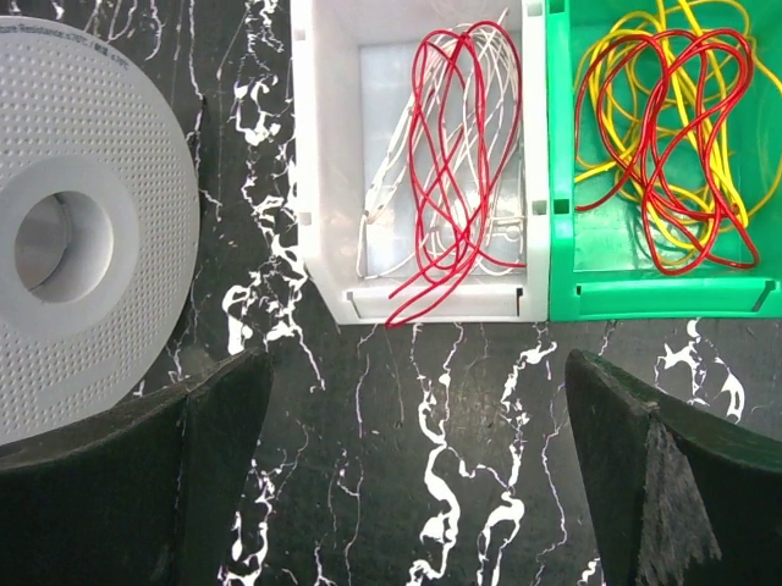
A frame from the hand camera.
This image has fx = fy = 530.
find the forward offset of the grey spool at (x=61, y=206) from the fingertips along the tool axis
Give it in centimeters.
~12.8 centimeters
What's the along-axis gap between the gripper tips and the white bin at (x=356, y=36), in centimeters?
~23.1 centimeters
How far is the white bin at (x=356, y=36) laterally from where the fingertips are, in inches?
left 1.5 inches
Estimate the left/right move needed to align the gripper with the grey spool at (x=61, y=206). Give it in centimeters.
left 18.5 centimeters
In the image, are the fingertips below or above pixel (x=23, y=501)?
above
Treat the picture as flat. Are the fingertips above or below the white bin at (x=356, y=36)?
below
